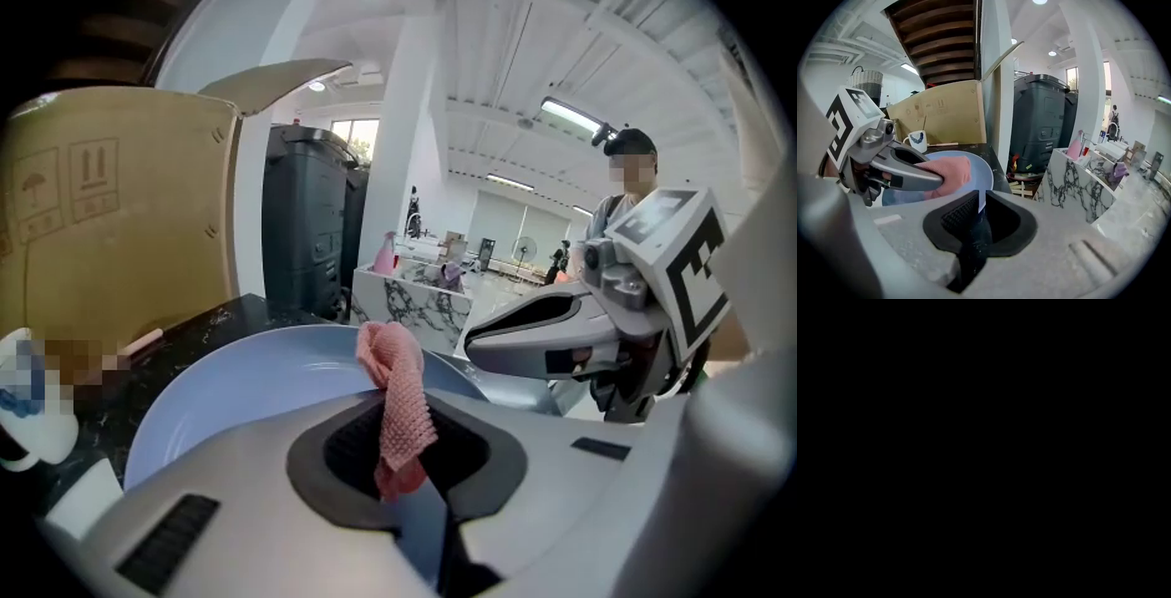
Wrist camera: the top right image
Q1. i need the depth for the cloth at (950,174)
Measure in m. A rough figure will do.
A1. Approximately 0.13 m.

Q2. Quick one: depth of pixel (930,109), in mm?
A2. It's about 337 mm away.

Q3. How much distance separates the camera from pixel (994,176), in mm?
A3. Roughly 230 mm from the viewpoint.

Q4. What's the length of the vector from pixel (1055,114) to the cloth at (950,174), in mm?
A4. Around 934 mm.

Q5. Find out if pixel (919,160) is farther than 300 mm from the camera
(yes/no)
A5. no

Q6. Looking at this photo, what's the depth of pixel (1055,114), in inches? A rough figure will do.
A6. Looks like 25 in.

